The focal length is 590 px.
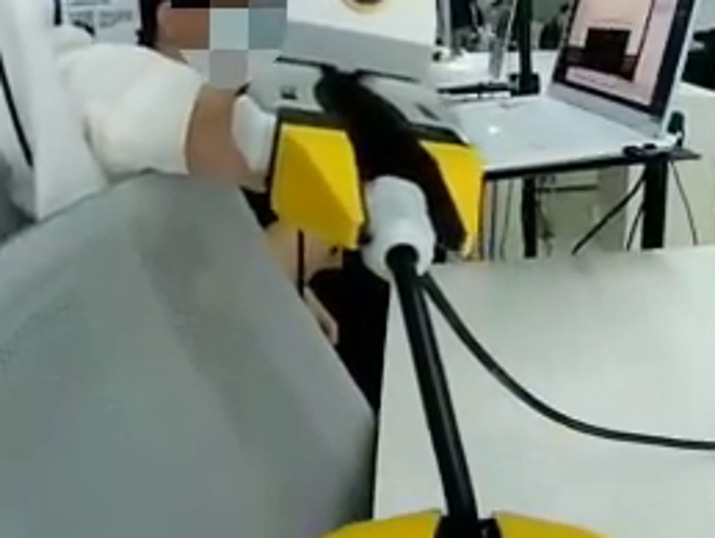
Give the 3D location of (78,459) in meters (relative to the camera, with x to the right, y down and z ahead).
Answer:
(-0.128, 0.083, 0.229)

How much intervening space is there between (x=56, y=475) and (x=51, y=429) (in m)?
0.020

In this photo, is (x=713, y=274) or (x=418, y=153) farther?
(x=713, y=274)

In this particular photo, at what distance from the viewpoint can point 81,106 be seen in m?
0.302

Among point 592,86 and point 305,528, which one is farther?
point 592,86

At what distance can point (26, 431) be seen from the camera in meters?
0.211

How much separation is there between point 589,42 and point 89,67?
674mm

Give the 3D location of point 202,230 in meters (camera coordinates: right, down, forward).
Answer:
(-0.101, -0.024, 0.368)

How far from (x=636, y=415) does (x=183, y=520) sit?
0.329 m

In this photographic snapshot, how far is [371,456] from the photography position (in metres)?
0.425

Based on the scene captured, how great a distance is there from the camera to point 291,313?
42.1 centimetres

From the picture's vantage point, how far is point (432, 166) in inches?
7.37

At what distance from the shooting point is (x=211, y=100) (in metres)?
0.310

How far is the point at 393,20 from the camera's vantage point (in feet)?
0.790

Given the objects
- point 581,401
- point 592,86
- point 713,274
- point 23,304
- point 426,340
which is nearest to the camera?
point 426,340

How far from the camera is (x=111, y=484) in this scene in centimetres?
23.9

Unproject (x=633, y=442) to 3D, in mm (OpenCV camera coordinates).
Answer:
(194, 128, 370)

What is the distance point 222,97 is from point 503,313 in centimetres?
37.3

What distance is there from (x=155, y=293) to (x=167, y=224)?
4.7 centimetres

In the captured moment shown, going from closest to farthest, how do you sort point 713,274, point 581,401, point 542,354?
point 581,401 < point 542,354 < point 713,274

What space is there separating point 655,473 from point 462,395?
16.9cm

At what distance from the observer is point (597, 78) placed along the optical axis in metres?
0.698

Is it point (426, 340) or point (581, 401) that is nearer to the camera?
point (426, 340)
